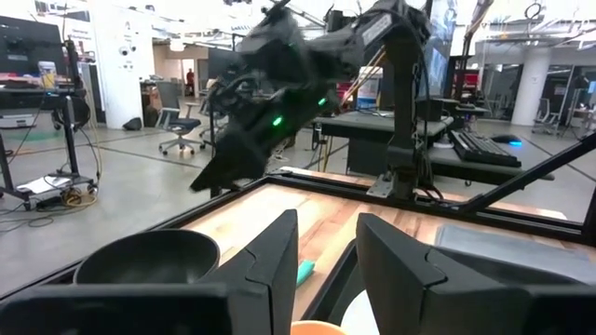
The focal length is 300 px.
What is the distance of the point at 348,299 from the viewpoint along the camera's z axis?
0.40 metres

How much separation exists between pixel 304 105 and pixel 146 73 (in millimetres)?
6165

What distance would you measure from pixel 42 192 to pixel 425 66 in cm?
325.2

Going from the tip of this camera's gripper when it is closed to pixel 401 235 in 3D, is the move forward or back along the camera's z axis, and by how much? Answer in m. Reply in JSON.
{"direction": "back", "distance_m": 0.027}

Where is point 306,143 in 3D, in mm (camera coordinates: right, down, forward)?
(100, -439, 4998)

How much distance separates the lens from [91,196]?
2926 mm

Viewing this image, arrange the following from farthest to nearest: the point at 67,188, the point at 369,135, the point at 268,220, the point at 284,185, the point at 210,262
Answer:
the point at 67,188, the point at 369,135, the point at 284,185, the point at 268,220, the point at 210,262

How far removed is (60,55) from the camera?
8.480ft

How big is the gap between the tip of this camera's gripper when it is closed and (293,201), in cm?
62.8

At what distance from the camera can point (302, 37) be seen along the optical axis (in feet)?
1.07

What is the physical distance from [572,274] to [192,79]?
5820 mm

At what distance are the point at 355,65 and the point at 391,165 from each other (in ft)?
1.25

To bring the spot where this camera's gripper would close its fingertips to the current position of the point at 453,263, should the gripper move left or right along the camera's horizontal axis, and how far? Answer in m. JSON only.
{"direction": "right", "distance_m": 0.024}

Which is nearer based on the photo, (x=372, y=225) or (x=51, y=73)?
(x=372, y=225)

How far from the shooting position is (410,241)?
0.259 feet

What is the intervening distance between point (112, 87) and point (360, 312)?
6.28 m

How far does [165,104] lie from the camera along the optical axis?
4.41 m

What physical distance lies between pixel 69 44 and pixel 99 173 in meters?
1.36

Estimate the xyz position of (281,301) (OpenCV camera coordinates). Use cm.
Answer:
(-0.4, 3.0, 7.0)

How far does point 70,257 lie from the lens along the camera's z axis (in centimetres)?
198.0

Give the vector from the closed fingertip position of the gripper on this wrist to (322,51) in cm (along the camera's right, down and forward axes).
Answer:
(1.6, -16.2, 25.3)

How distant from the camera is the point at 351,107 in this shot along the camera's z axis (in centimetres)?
144.9

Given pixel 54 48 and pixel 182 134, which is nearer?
pixel 54 48

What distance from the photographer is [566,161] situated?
579 millimetres

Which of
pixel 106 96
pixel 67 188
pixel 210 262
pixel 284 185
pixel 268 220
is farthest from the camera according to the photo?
pixel 106 96

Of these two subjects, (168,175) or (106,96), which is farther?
(106,96)

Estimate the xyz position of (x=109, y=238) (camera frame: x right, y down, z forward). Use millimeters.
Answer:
(-1433, 512, 2238)
